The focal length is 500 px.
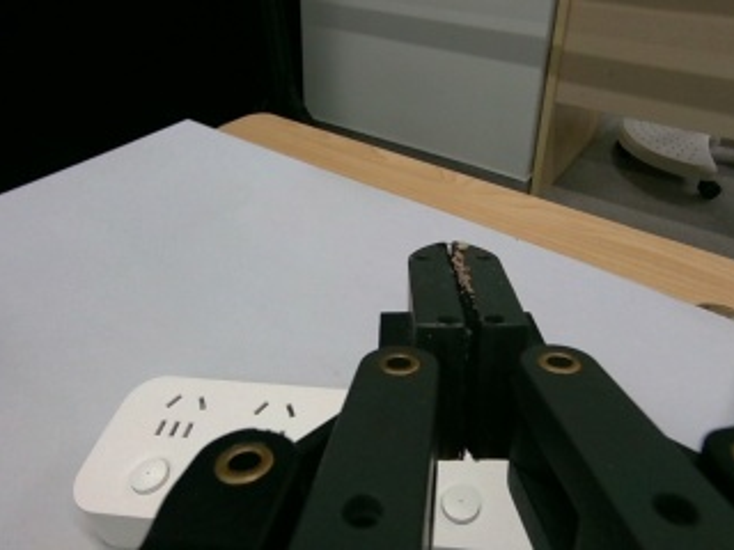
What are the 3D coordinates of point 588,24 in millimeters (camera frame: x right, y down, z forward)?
(545, -619, 1179)

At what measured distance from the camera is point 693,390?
25.6cm

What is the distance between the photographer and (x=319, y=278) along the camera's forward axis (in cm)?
35.5

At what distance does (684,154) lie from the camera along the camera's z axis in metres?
1.533

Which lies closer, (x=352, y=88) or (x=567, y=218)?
(x=567, y=218)

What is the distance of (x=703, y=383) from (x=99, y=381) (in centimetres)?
33.7

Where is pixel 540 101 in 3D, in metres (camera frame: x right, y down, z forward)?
(0.471, -0.470, 1.316)

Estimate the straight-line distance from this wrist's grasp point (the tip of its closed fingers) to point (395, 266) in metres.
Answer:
0.251

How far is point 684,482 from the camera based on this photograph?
50 mm

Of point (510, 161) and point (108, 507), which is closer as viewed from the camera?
point (108, 507)

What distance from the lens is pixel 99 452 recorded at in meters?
0.218

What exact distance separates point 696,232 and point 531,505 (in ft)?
5.184

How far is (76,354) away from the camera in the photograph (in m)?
0.311

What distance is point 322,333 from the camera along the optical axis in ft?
1.025

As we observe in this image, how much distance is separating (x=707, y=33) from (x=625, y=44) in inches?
6.84

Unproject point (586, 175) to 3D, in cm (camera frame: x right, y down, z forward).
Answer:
(74.6, -34.0, 163.8)

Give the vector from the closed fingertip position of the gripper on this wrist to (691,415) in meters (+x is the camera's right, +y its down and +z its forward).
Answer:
(0.151, 0.067, 0.134)

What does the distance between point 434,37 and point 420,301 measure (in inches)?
58.22

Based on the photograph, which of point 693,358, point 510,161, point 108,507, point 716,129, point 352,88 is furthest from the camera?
point 352,88

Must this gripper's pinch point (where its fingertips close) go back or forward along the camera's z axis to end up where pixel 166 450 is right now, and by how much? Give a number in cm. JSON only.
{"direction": "forward", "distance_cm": 10.6}

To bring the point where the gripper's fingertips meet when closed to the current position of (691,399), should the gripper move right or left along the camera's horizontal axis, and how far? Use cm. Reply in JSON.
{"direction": "right", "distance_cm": 15.6}

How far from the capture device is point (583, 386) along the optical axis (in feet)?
0.218

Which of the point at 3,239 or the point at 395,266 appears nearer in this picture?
the point at 395,266

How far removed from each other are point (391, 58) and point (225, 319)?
53.95 inches

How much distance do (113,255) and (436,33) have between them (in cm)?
125.5

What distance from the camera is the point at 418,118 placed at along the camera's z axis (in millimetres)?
1552

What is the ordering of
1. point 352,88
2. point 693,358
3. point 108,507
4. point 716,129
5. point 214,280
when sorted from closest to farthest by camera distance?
point 108,507, point 693,358, point 214,280, point 716,129, point 352,88
